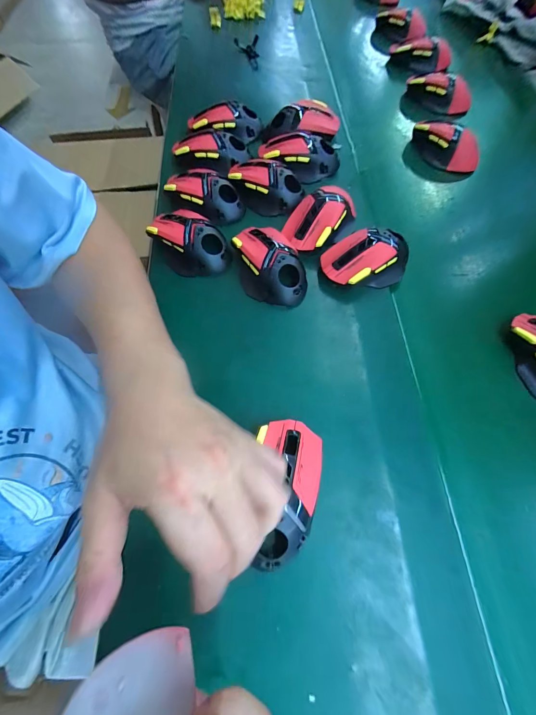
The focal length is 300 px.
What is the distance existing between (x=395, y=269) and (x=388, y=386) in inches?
5.72

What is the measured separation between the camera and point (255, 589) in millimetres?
241

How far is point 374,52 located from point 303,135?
17.50 inches

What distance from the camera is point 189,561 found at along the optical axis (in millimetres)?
151

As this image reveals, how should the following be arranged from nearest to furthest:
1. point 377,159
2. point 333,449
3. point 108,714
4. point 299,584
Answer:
1. point 108,714
2. point 299,584
3. point 333,449
4. point 377,159

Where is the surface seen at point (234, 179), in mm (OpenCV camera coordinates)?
(-46, -244, 409)

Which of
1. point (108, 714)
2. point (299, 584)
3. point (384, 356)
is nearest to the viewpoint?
point (108, 714)

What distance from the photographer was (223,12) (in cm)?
66.9

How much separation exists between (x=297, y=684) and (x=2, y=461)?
294 millimetres

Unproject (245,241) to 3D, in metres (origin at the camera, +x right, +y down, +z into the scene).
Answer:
(-0.027, -0.139, 0.359)

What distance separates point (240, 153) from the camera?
43.9cm

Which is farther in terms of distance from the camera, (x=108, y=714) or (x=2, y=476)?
(x=2, y=476)

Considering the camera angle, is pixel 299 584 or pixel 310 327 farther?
pixel 310 327

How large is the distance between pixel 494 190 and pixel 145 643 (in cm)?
105.8

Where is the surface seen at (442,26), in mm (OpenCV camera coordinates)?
(433, -823, 744)

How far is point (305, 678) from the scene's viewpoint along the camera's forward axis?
0.222m

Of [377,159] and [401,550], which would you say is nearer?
[401,550]

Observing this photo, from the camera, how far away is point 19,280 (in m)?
0.266

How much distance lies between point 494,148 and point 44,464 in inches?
41.14

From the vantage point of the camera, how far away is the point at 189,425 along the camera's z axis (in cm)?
19.0

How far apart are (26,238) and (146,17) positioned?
0.956 m

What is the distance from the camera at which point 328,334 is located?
33.9cm

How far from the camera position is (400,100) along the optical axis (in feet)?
1.857
